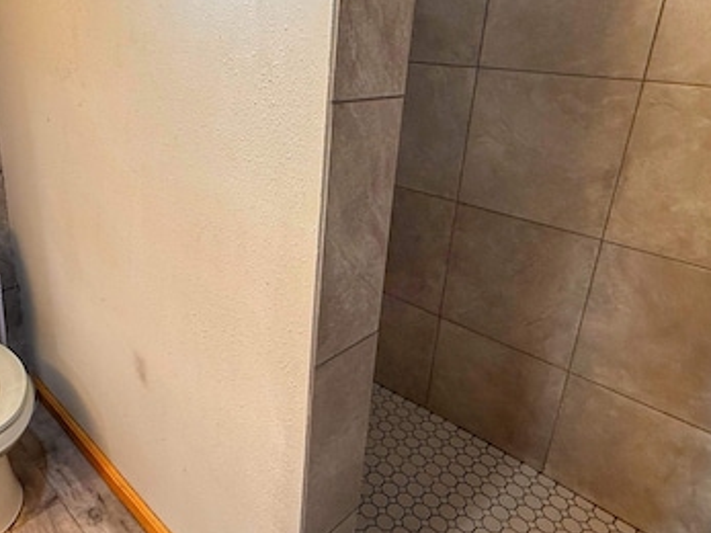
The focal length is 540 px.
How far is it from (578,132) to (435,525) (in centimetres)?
113

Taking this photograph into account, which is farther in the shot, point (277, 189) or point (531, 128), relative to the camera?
point (531, 128)

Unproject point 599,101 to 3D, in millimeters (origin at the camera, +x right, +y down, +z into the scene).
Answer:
(601, -426, 1404)

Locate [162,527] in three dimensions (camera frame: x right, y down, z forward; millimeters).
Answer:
(-529, 691, 1468)

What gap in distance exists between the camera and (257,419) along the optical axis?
1026 millimetres

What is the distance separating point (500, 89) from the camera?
154cm

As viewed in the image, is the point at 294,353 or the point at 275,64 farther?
the point at 294,353

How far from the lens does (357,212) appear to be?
2.72 feet

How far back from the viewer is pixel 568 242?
1556 millimetres

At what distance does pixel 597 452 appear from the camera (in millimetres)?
1695

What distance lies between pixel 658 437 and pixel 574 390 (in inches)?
8.4

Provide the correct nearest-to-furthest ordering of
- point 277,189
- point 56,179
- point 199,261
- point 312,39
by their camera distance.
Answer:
point 312,39, point 277,189, point 199,261, point 56,179

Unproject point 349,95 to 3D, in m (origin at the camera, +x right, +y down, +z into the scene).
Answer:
(-0.01, -0.24, 0.73)

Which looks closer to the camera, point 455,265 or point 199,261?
point 199,261

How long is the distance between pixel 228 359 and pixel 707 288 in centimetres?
112

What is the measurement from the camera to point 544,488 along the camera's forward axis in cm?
178

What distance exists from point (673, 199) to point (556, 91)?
384 mm

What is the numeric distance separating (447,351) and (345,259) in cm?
114

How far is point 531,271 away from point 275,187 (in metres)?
1.04

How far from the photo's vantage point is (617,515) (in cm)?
172

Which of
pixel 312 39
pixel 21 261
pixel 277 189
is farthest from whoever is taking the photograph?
pixel 21 261

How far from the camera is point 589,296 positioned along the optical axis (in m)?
1.57

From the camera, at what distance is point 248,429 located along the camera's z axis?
41.5 inches
